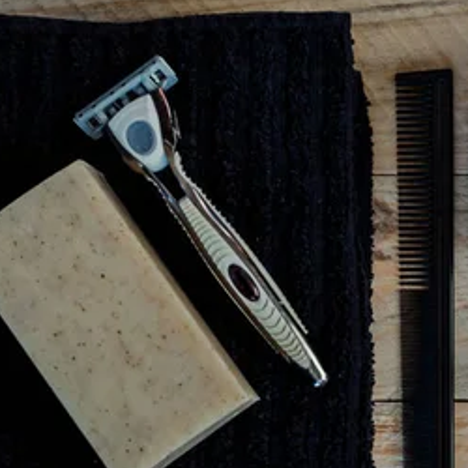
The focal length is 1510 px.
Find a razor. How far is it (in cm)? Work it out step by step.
Location: (193, 206)
Endpoints: (115, 87), (317, 386)
Apparent span = √((317 − 115)² + (386 − 87)²) = 361 px
True span ≈ 13.8 cm
Depth = focal length × true span / apparent span = 1510 × 13.8 / 361 = 57.7 cm
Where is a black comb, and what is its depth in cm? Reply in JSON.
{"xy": [427, 281], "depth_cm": 64.5}
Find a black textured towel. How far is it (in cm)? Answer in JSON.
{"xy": [251, 175], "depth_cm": 58.7}
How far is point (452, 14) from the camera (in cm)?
65.3
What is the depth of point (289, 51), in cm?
58.8
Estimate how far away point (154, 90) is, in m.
0.58
